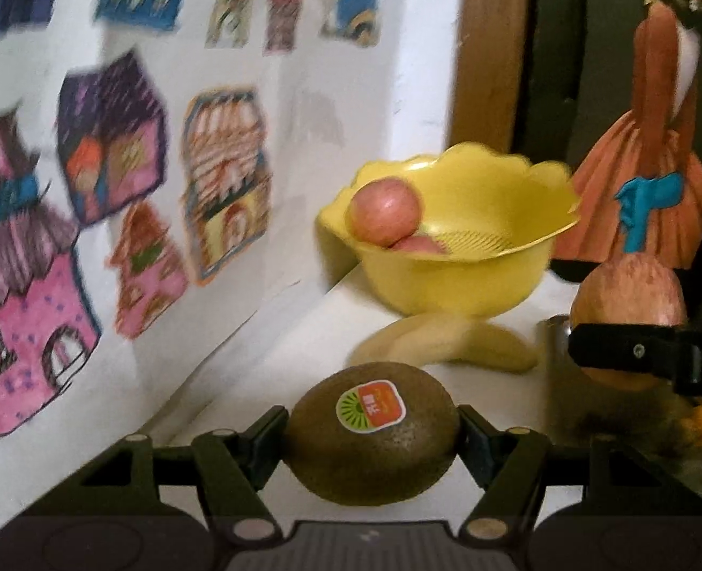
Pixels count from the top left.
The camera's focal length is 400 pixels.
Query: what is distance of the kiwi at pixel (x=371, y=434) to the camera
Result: ~112 mm
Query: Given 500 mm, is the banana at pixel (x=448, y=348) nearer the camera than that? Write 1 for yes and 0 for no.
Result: 1
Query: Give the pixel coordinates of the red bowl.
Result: no red bowl visible
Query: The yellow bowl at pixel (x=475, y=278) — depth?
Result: ~265 mm
